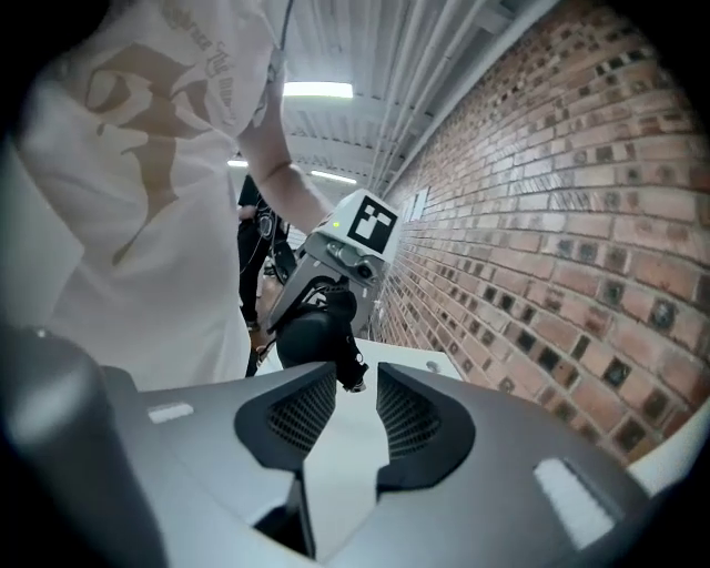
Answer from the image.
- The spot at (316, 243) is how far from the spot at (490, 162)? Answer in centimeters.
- 84.0 centimetres
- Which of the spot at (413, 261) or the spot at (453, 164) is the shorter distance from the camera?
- The spot at (453, 164), it seems.
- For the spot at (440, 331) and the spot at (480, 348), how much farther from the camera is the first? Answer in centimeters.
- Around 24.0 centimetres, I think.
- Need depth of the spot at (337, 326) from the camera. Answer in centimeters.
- Somewhere near 13.4 centimetres.
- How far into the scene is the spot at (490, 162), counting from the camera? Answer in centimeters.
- 51.3 centimetres from the camera.
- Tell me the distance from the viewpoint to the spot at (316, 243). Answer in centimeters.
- Its depth is about 18.5 centimetres.
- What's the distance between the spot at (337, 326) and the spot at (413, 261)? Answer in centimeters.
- approx 119.6 centimetres
